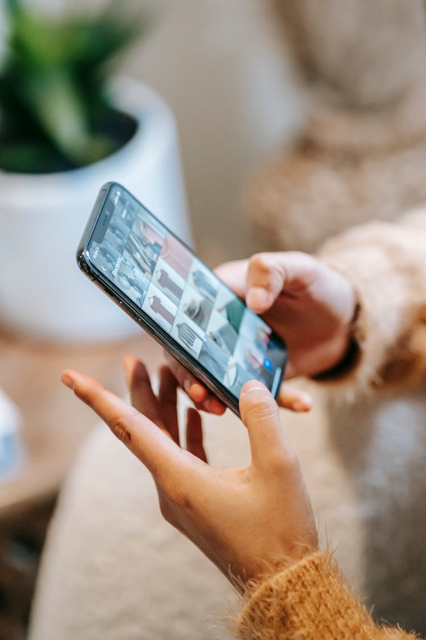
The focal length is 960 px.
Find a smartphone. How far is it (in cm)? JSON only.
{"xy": [178, 297], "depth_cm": 50.2}
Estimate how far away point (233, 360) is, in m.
0.513
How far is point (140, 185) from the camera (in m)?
0.686
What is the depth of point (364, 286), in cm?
57.5
